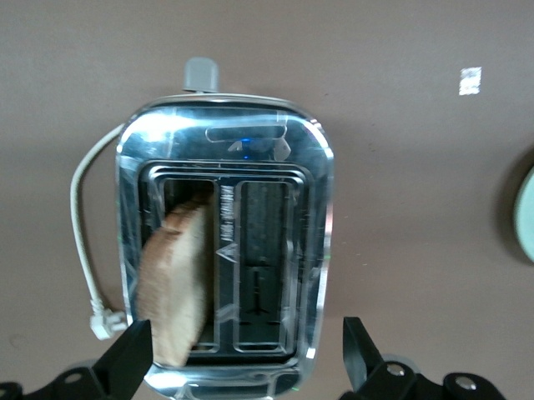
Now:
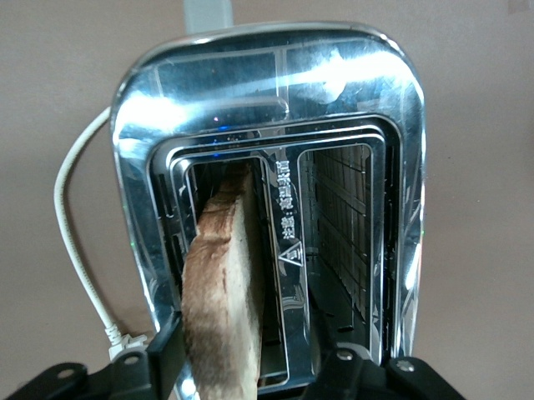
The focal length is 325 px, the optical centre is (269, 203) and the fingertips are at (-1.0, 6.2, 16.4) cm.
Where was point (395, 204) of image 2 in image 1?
[306, 229]
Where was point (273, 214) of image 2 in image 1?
[219, 222]
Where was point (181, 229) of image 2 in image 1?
[153, 222]
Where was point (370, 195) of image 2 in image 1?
[289, 219]
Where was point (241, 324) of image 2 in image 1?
[181, 293]
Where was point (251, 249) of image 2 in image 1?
[207, 247]
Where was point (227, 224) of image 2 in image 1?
[183, 222]
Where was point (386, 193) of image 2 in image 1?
[302, 220]
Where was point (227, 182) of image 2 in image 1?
[199, 194]
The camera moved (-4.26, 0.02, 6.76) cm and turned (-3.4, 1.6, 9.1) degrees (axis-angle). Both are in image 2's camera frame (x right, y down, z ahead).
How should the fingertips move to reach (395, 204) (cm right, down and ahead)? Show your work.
In image 1: (306, 229)
Lens distortion: small
Corrected for the turn = (306, 229) rotated by (3.4, -1.6, -9.1) degrees = (299, 204)
Shift in x = 299 − 395 = -96 px
Pixels from centre = 299 − 269 = 30 px
Depth = (focal length × move right − pixels from centre × move ahead) ÷ shift = (325 × (-4.26) − 30 × 6.76) ÷ (-96) = (-1384.5 − 202.8) ÷ (-96) = -1587.3 ÷ (-96) = 16.5 cm
Right of the camera = (x − centre x) × depth ÷ focal length = (395 − 269) × 16.5 ÷ 325 = 6.4 cm
Down from the camera = (y − centre y) × depth ÷ focal length = (204 − 203) × 16.5 ÷ 325 = 0.1 cm
Offset = (right, down, depth) − fingertips = (6.4, 0.1, 16.5) − (-1.0, 6.2, 16.4) = (7.4, -6.1, 0.1) cm
If I closed now, would that point be between the fingertips? no
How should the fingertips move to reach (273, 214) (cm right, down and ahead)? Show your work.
In image 1: (219, 222)
Lens distortion: small
Corrected for the turn = (219, 222) rotated by (3.4, -1.6, -9.1) degrees = (212, 211)
Shift in x = 212 − 273 = -61 px
Pixels from centre = 212 − 269 = -57 px
Depth = (focal length × move right − pixels from centre × move ahead) ÷ shift = (325 × (-4.26) − (-57) × 6.76) ÷ (-61) = (-1384.5 − (-385.32)) ÷ (-61) = -999.18 ÷ (-61) = 16.4 cm
Right of the camera = (x − centre x) × depth ÷ focal length = (273 − 269) × 16.4 ÷ 325 = 0.2 cm
Down from the camera = (y − centre y) × depth ÷ focal length = (214 − 203) × 16.4 ÷ 325 = 0.6 cm
Offset = (right, down, depth) − fingertips = (0.2, 0.6, 16.4) − (-1.0, 6.2, 16.4) = (1.2, -5.6, 0.0) cm
If I closed now, would that point be between the fingertips? no
